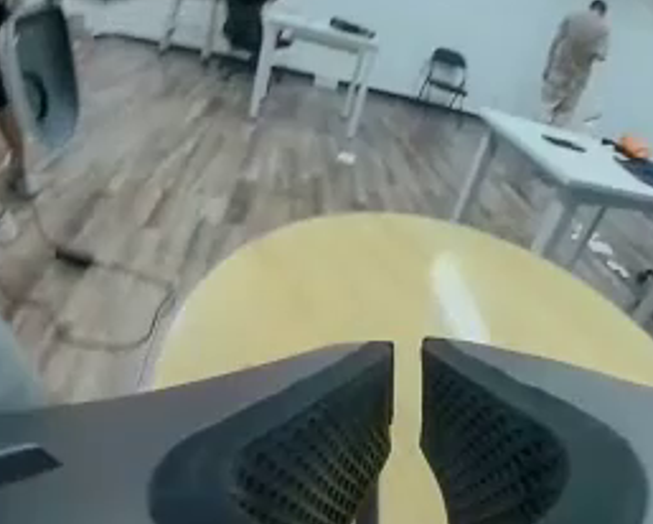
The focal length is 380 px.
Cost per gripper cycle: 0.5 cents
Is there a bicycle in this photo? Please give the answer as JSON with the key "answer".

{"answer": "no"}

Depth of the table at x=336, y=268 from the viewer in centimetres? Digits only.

48

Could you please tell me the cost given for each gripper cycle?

The cost given for each gripper cycle is 0.5 cents.

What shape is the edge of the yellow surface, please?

The edge of the yellow surface is rounded.

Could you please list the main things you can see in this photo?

I can see a gripper, a yellow surface, white tables, a folding chair, a cable on a wood-look floor, and people in the background.

